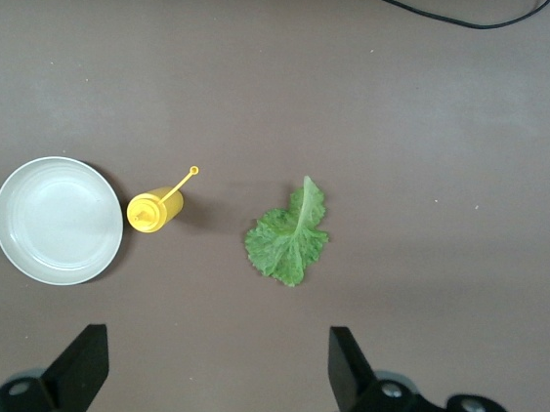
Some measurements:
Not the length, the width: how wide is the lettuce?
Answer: 0.144 m.
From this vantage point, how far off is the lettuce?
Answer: 0.572 m.
